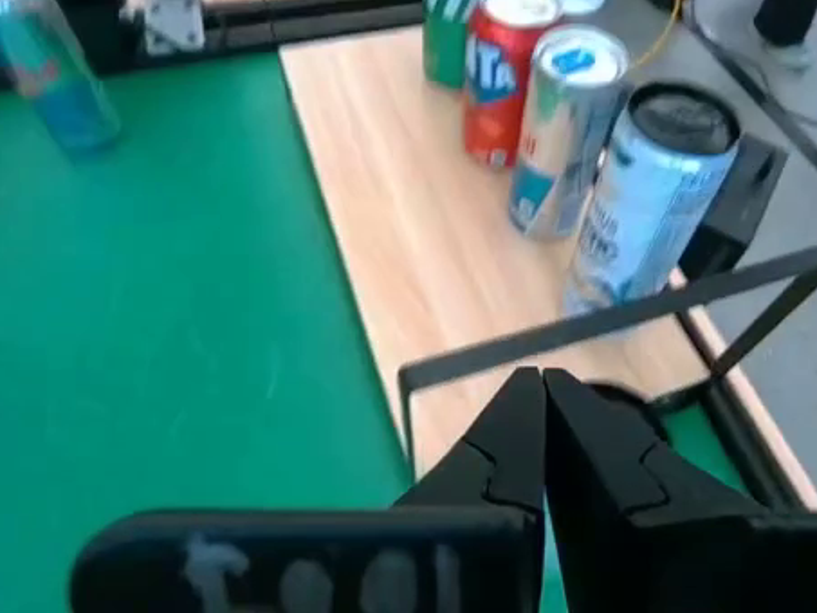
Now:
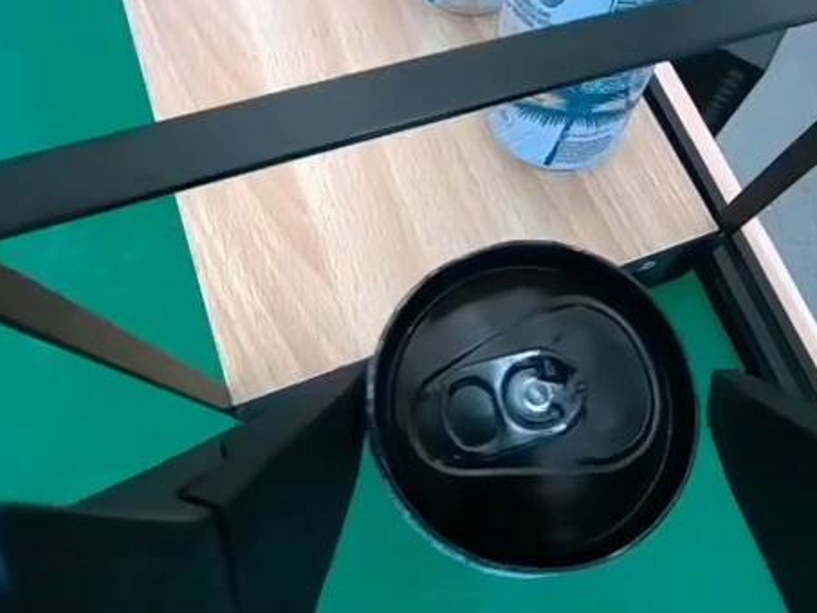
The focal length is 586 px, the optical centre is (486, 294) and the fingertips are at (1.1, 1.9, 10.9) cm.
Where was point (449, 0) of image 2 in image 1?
[535, 231]
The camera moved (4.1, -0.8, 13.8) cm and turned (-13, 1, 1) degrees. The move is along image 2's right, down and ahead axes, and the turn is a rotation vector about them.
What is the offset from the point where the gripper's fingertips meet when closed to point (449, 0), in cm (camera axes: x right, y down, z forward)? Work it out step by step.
In image 1: (535, 231)
Lens distortion: small
Without the rotation = (535, 231) rotated by (13, -1, -1) degrees = (525, 90)
Shift in y = 90 - 0 = 90 px
Pixels from centre = 90 - 294 = -204 px
Depth = (focal length * move down - pixels from centre * move ahead) / shift = (586 * (-0.8) - (-204) * 13.8) / 90 = (-468.8 - (-2815.2)) / 90 = 2346.4 / 90 = 26.1 cm
Right of the camera = (x - centre x) * depth / focal length = (449 - 486) * 26.1 / 586 = -1.6 cm
Down from the camera = (y - centre y) * depth / focal length = (0 - 294) * 26.1 / 586 = -13.1 cm
Offset = (right, down, depth) - fingertips = (-1.6, -13.1, 26.1) - (1.1, 1.9, 10.9) = (-2.7, -15.0, 15.2) cm
Would closing now pinch that exact spot? no
